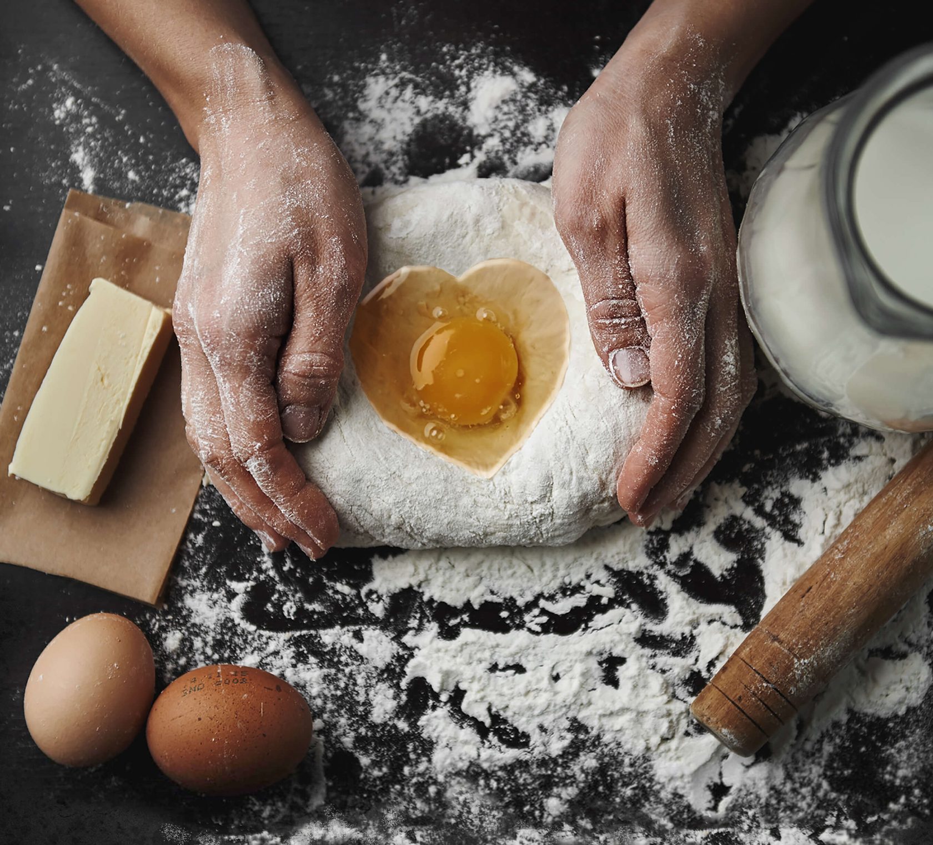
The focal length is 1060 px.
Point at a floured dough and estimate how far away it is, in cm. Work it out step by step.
Pixel: (551, 451)
Edge pixels: (476, 543), (478, 179)
Apparent span = sqrt((478 - 476)^2 + (543 - 179)^2) = 364 px
Actual span: about 13.0 cm
Depth = focal length * actual span / apparent span = 1060 * 13.0 / 364 = 37.9 cm
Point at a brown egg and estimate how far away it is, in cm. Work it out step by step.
Pixel: (227, 730)
Edge pixels: (145, 734), (310, 725)
Apparent span = sqrt((310 - 145)^2 + (734 - 725)^2) = 165 px
Actual span: about 5.8 cm
Depth = focal length * actual span / apparent span = 1060 * 5.8 / 165 = 37.3 cm
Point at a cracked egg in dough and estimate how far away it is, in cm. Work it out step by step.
Pixel: (464, 358)
Edge pixels: (354, 359), (566, 356)
Apparent span = sqrt((566 - 354)^2 + (359 - 356)^2) = 212 px
Actual span: about 7.8 cm
Depth = focal length * actual span / apparent span = 1060 * 7.8 / 212 = 39.0 cm
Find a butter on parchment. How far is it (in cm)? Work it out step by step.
Pixel: (91, 394)
Edge pixels: (49, 489), (136, 295)
Apparent span = sqrt((136 - 49)^2 + (489 - 295)^2) = 213 px
Actual span: about 8.1 cm
Depth = focal length * actual span / apparent span = 1060 * 8.1 / 213 = 40.3 cm
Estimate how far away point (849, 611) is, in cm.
37.2
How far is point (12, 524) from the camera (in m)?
0.414
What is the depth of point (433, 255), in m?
0.389
